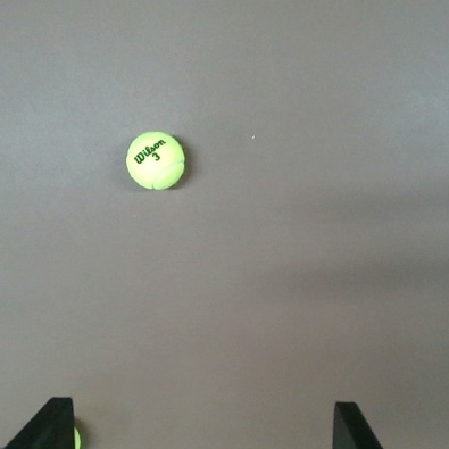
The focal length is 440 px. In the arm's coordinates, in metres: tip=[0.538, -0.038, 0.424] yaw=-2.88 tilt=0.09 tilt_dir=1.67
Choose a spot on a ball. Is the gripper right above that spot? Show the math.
Ball: at (156, 158)
Where the gripper would land: (228, 250)
Error right in the image ≈ -0.080 m
Error up in the image ≈ 0.118 m
Image right, in the arm's axes = (cos(yaw), sin(yaw)) = (cos(-2.88), sin(-2.88)) = (-0.966, -0.259)
Image up, in the arm's axes = (-sin(yaw), cos(yaw)) = (0.259, -0.966)
Move = error right × image right + error up × image up = -0.080 × (-0.966, -0.259) + 0.118 × (0.259, -0.966) = (0.108, -0.093) m
New position = tip + move = (0.538, -0.038) + (0.108, -0.093) = (0.646, -0.131) m
Distance to move = √(0.108² + (-0.093)²) = 0.143 m
Lined up (within 0.02 m)? 0.143 ≥ 0.02, so no
